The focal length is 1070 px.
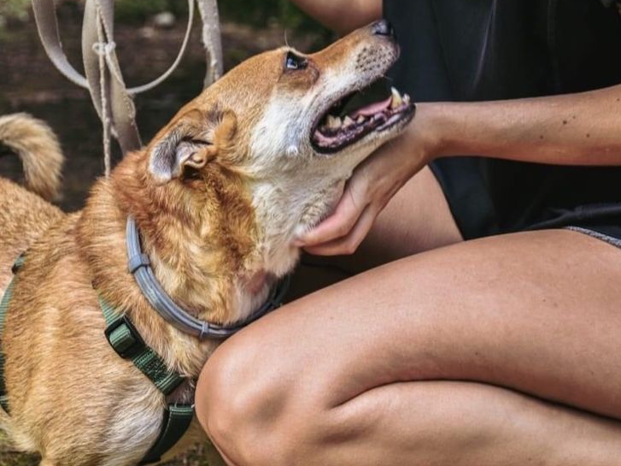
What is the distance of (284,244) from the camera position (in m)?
2.48

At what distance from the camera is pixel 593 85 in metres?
2.54

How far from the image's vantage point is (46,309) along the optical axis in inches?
101

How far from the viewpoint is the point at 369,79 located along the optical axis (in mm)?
2534

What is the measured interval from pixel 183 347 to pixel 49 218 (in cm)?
82

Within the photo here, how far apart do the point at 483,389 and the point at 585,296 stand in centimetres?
29

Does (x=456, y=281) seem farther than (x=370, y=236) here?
No

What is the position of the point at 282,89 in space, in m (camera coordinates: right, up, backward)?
(-0.07, 0.34, -2.56)

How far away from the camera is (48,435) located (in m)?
2.44

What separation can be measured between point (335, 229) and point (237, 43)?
5.90 m

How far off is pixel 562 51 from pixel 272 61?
69 cm

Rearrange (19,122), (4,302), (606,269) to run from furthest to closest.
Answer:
(19,122) > (4,302) > (606,269)

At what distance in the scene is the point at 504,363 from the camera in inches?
89.4

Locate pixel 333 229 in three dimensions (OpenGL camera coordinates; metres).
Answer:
(0.05, 0.01, -2.39)

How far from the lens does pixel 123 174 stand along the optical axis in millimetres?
2558

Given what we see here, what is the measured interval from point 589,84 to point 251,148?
0.81 metres

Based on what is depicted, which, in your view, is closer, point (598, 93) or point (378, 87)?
point (598, 93)

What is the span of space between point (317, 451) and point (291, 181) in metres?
0.62

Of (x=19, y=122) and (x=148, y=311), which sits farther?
(x=19, y=122)

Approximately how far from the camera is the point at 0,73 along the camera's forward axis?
7103 millimetres

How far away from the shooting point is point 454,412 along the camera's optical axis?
226cm

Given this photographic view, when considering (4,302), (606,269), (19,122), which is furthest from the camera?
(19,122)

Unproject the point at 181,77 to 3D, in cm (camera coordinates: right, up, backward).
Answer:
(-84, 101, -689)
